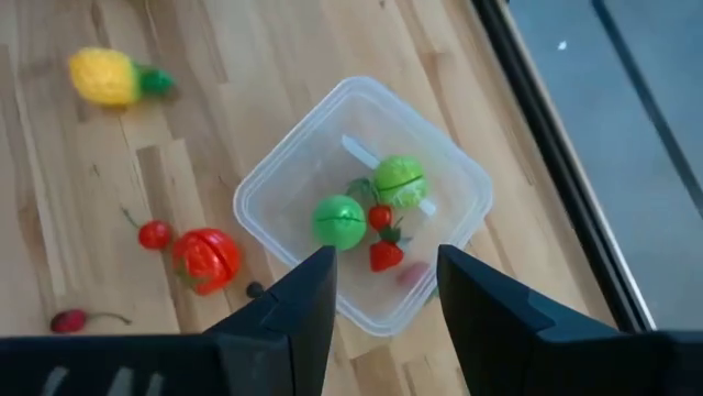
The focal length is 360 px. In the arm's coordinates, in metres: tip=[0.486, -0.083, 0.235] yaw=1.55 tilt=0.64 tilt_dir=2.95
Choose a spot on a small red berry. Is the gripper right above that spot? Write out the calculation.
Small red berry: pixel (385, 255)
Where the gripper would land: (337, 285)
Gap right in the picture: about 0.042 m
Gap up in the picture: about 0.027 m
Picture right, in the arm's axes = (cos(yaw), sin(yaw)) = (cos(1.55), sin(1.55)) = (0.021, 1.000)
Picture up, in the arm's axes = (-sin(yaw), cos(yaw)) = (-1.000, 0.021)
Move = gap right * picture right + gap up * picture up = 0.042 * (0.021, 1.000) + 0.027 * (-1.000, 0.021) = (-0.026, 0.043) m
New position = tip + move = (0.486, -0.083) + (-0.026, 0.043) = (0.460, -0.040) m
Length of the move = sqrt((-0.026)^2 + 0.043^2) = 0.050 m
Lined up (within 0.02 m)? 0.050 >= 0.02, so no
